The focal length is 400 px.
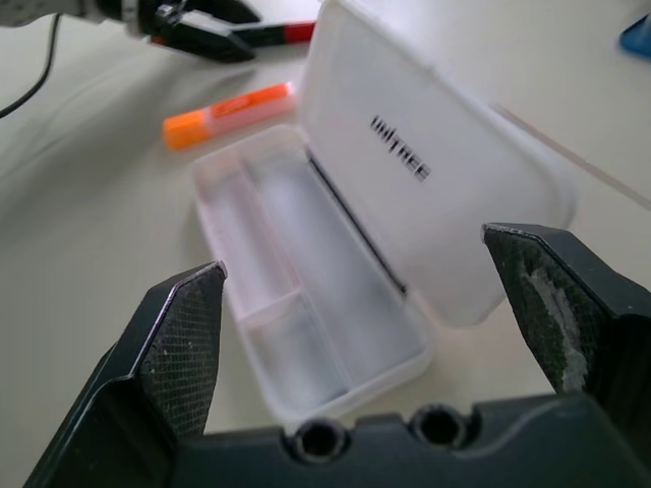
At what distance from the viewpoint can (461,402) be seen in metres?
0.19

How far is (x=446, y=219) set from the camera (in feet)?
0.60

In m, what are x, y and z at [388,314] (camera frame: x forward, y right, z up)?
(0.216, 0.036, -0.038)

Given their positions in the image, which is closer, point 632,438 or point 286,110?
point 632,438

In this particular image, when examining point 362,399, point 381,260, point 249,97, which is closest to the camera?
point 362,399

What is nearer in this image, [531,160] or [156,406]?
[156,406]

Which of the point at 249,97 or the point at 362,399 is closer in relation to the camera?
the point at 362,399

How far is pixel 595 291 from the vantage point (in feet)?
0.20

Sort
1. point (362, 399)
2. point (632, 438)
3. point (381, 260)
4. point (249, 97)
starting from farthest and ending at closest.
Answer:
point (249, 97)
point (381, 260)
point (362, 399)
point (632, 438)

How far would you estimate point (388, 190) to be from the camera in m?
0.21

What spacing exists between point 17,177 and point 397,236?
0.31 m

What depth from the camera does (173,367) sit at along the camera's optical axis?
0.230 ft

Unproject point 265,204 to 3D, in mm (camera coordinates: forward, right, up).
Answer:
(271, -37, 26)

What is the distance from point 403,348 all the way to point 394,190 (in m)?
0.08

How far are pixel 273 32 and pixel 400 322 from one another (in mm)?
306

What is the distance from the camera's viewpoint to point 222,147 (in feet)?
1.03

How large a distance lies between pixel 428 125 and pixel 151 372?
16.7cm

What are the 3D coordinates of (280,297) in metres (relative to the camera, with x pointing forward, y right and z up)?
(0.228, -0.023, -0.030)

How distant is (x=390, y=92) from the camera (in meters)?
0.21

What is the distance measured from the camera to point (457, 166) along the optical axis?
0.18 meters

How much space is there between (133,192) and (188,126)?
0.220 ft

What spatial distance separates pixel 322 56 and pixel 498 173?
0.15m

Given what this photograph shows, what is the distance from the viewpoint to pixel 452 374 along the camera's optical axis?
7.66 inches
